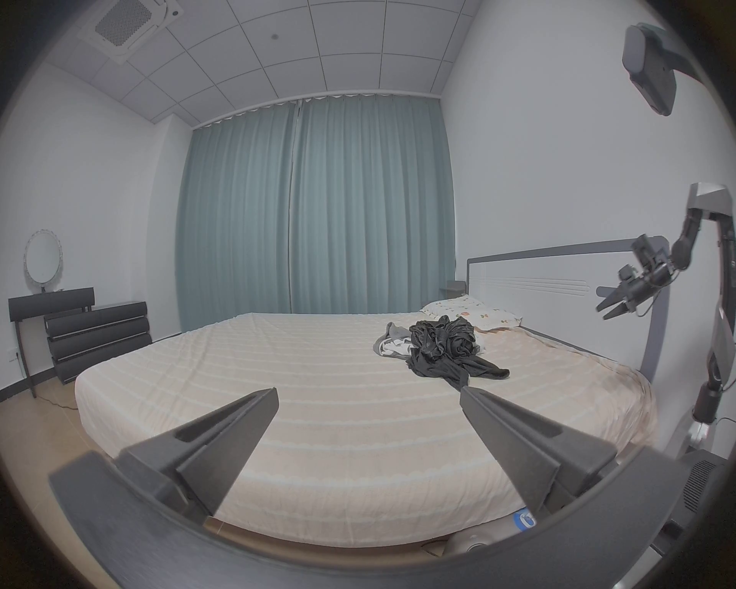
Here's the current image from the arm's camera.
**The point at (x=409, y=232) is how far from the camera? Reply in plain English.**
1.92m.

**How much distance separates the camera from the point at (x=322, y=238)? Reply in plain English.**
The point at (x=322, y=238) sits about 1.91m away.

**What's the straight distance from the point at (x=309, y=349) over to the point at (x=354, y=389)? Reply in plain English.**
Around 0.38m.

**What's the straight distance from the point at (x=322, y=238) over to the point at (x=494, y=239)? Reply in plain English.**
It comes to 1.51m.

**Pick the nearer of the point at (x=494, y=239) and the point at (x=309, y=349). Reply in plain English.**
The point at (x=309, y=349).

**Say how far the point at (x=409, y=232) is from the point at (x=195, y=384). Reply in plain English.**
About 1.96m, straight-line.

